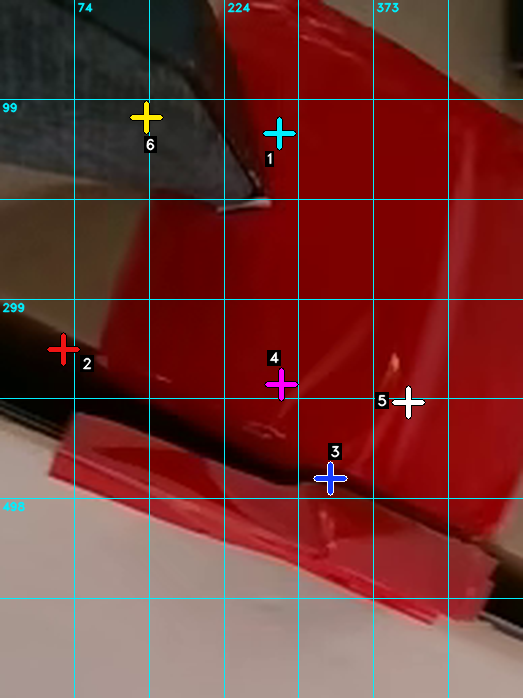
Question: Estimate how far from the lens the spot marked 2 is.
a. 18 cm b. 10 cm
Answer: b

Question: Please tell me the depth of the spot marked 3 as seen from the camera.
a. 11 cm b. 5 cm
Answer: a

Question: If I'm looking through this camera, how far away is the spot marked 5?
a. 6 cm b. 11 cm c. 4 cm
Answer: b

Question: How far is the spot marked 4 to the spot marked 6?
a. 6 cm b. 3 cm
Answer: b

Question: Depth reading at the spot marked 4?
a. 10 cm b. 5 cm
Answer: a

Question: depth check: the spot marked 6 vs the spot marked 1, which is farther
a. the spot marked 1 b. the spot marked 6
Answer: a

